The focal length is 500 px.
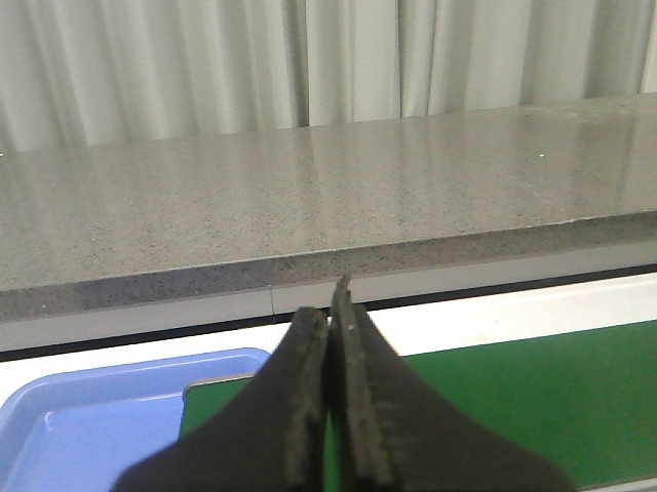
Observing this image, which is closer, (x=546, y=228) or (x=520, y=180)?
(x=546, y=228)

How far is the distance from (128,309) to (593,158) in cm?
72.7

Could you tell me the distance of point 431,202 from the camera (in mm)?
703

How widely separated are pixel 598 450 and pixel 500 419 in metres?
0.07

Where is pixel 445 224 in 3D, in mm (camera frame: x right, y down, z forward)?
(145, 2, 632)

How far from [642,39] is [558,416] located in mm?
1153

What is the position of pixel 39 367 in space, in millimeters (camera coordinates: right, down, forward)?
(-329, 164, 577)

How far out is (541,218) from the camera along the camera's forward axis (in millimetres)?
624

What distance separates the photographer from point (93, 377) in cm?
50.8

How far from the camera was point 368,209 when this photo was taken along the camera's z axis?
698 mm

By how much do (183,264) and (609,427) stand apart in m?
0.44

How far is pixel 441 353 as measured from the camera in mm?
448

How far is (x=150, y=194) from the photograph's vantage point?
2.700 ft

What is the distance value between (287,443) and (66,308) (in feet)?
1.96

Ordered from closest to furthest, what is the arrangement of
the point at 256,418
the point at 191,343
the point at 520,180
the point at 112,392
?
the point at 256,418, the point at 112,392, the point at 191,343, the point at 520,180

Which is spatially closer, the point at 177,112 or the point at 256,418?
the point at 256,418

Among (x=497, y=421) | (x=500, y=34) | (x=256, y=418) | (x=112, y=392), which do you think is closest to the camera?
(x=256, y=418)

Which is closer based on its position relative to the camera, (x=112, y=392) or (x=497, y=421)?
(x=497, y=421)

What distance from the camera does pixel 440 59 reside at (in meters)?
1.16

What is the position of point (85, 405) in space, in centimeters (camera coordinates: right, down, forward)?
(-24.4, 18.3, 51.0)

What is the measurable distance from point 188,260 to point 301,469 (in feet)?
1.82

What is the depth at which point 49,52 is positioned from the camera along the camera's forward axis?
3.518 feet

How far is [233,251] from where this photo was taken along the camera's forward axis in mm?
609
